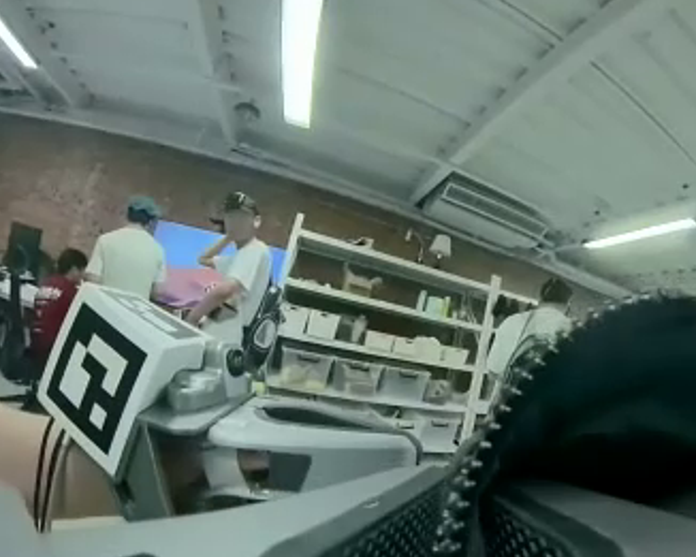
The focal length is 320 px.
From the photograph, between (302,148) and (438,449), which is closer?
(438,449)

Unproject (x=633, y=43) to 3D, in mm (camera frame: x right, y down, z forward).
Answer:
(1387, -1352, 1094)

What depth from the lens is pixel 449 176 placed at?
304.1 centimetres

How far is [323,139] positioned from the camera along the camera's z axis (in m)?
3.387

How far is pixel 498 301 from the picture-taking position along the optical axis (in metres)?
3.344

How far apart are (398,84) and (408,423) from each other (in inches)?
114.76

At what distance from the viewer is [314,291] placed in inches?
117.92

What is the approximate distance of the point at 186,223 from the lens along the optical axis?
133.98 inches

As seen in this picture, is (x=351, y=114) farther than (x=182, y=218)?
No

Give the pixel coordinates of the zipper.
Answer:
(464, 494)

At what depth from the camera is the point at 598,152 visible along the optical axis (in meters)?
1.995

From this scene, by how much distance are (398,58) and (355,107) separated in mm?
746

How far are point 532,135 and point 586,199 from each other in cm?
112.8

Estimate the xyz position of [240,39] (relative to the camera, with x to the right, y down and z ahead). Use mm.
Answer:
(-889, -1742, 2212)

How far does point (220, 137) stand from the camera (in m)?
3.483

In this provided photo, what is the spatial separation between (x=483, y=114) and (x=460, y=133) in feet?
1.245

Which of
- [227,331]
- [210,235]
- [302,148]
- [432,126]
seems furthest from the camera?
[302,148]

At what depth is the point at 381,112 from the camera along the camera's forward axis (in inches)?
104.62
